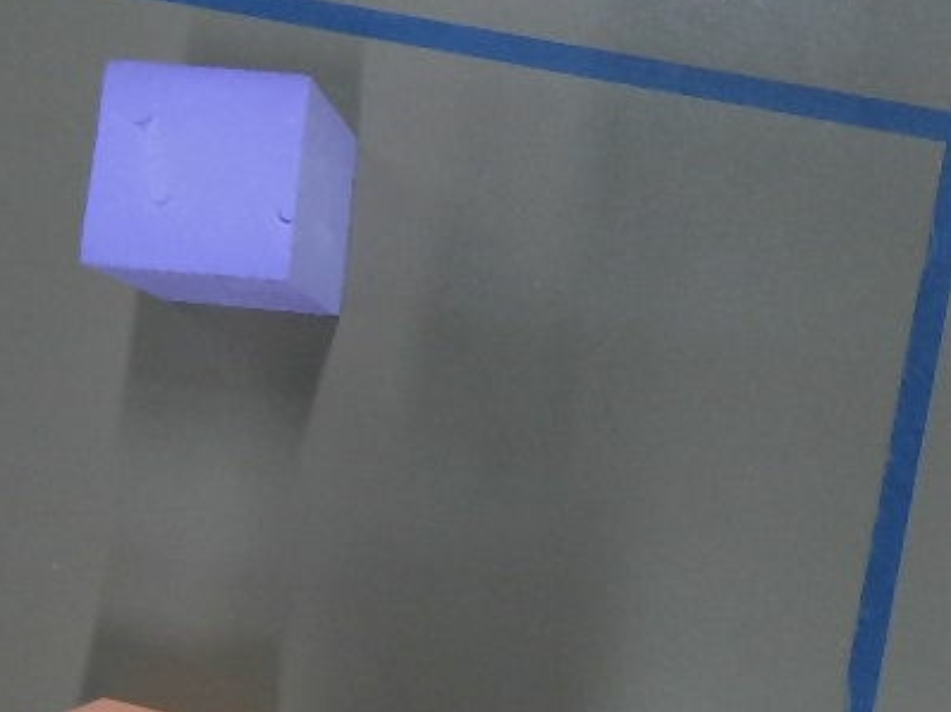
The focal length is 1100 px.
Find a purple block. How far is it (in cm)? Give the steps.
Location: (225, 168)
Edges: (92, 173), (347, 198)
Size in pixels = sqrt((347 - 92)**2 + (198 - 173)**2) = 256 px
Actual size ~ 7.7 cm
Distance = focal length * actual size / size in pixels = 1100 * 7.7 / 256 = 33.1 cm
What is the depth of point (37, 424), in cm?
37.5
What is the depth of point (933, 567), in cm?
35.1
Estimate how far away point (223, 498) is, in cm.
36.9
